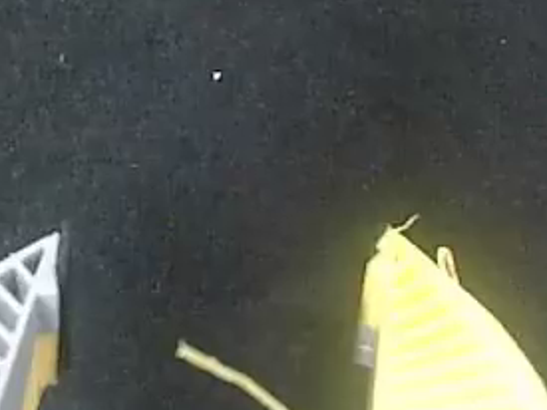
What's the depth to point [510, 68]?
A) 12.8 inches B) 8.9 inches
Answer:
B
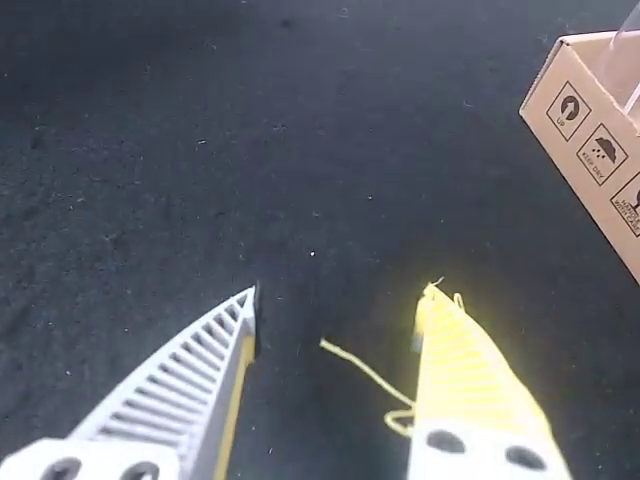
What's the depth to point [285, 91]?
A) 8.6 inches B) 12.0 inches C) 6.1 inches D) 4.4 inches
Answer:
B
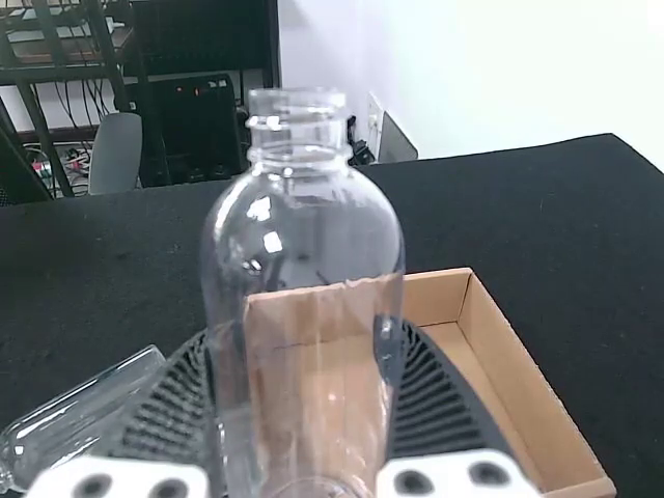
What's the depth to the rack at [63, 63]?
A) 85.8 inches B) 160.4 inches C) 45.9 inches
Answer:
C
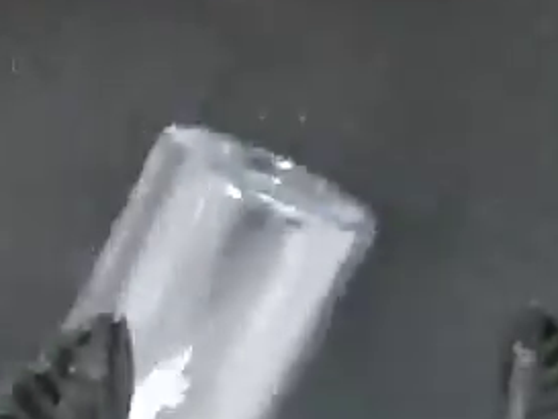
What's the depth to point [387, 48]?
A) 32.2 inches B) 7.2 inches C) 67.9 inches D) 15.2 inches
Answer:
B
